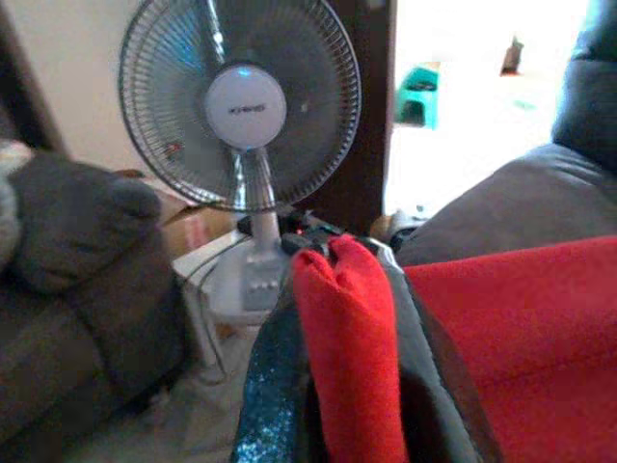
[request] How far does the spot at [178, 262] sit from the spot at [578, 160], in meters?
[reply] About 0.900 meters
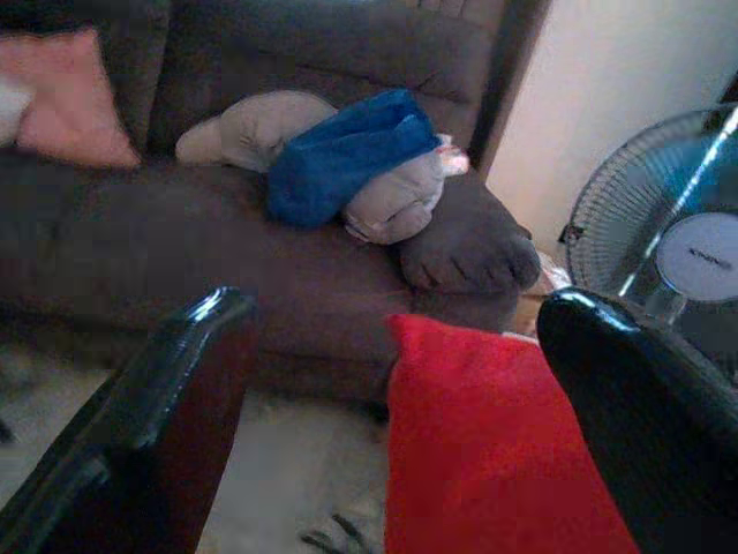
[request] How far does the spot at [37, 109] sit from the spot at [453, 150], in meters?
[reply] About 0.922 meters
